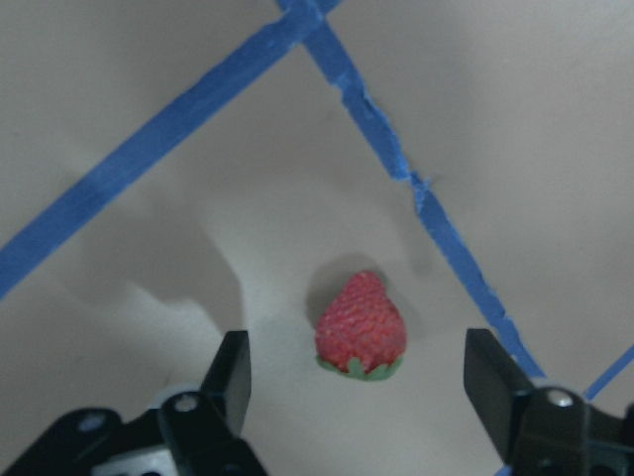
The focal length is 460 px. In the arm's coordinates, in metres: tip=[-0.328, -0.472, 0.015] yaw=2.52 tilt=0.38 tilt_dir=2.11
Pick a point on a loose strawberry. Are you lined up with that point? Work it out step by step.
Loose strawberry: at (361, 323)
Where the gripper would land: (357, 349)
Offset right in the image ≈ -0.001 m
Offset up in the image ≈ 0.014 m
Image right, in the arm's axes = (cos(yaw), sin(yaw)) = (cos(2.52), sin(2.52)) = (-0.813, 0.582)
Image up, in the arm's axes = (-sin(yaw), cos(yaw)) = (-0.582, -0.813)
Move = offset right · image right + offset up · image up = -0.001 · (-0.813, 0.582) + 0.014 · (-0.582, -0.813) = (-0.007, -0.012) m
Goal = tip + move = (-0.328, -0.472) + (-0.007, -0.012) = (-0.335, -0.484) m
Length of the move = √((-0.007)² + (-0.012)²) = 0.014 m
Lined up (within 0.02 m)? 0.014 < 0.02, so yes
